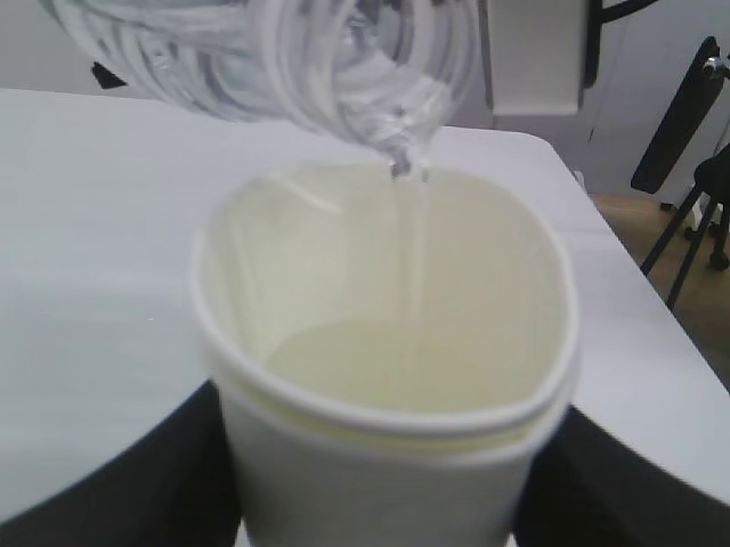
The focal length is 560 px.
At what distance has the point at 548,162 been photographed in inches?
19.34

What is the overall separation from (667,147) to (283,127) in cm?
104.3

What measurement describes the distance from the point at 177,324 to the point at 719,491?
247 millimetres

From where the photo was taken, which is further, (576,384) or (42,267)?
(42,267)

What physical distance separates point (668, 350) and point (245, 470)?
271 mm

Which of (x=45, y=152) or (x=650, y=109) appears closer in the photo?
(x=45, y=152)

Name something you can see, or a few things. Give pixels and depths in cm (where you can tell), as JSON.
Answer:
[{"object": "paper cup", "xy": [376, 467], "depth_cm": 7.4}, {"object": "dark tripod", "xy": [674, 226]}]

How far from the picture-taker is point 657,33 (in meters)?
1.551

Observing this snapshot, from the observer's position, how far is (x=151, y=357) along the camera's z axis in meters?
0.256

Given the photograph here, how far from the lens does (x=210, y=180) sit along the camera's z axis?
0.401 metres

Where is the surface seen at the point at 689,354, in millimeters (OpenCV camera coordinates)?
(168, 52, 294)

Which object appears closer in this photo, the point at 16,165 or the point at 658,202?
the point at 16,165

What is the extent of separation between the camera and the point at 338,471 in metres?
0.075

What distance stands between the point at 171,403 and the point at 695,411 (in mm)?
234

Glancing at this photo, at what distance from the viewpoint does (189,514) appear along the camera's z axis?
80mm

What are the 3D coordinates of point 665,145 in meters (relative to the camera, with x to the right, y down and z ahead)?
(0.654, -0.239, 1.232)

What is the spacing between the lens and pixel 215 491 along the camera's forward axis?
9.2 centimetres

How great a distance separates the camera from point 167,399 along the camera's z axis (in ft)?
0.779
